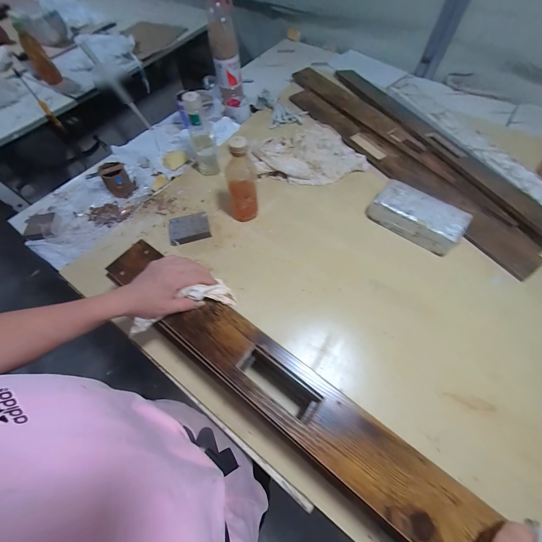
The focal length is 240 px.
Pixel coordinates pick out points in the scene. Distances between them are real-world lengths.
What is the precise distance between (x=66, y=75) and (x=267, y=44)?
978 mm

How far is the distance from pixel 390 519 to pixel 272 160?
0.724 metres

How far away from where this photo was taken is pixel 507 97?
0.865 m

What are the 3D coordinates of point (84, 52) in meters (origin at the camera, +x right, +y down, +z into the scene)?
(-0.761, -0.894, 0.979)

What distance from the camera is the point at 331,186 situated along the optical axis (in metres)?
0.681

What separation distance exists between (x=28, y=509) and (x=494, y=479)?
1.977ft

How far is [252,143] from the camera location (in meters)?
0.726

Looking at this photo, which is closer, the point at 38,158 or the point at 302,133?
the point at 302,133

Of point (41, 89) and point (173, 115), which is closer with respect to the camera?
point (173, 115)

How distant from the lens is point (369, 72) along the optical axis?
3.692 ft

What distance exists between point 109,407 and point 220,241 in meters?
0.424

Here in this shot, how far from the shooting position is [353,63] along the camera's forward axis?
1063 mm

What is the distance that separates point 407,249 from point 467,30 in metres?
0.860

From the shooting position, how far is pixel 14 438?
17.4cm

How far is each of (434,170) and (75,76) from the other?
1581mm

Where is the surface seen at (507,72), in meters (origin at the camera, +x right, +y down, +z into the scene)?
(0.816, -0.686, 0.828)

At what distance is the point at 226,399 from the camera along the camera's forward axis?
439 mm

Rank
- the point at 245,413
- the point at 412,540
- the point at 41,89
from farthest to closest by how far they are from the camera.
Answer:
the point at 41,89 → the point at 245,413 → the point at 412,540

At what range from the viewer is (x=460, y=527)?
0.900ft

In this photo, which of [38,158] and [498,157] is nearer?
[498,157]

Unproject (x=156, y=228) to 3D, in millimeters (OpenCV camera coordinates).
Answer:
(-303, -113, 634)

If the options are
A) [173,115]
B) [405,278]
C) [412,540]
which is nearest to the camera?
[412,540]

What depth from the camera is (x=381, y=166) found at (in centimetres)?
70.2
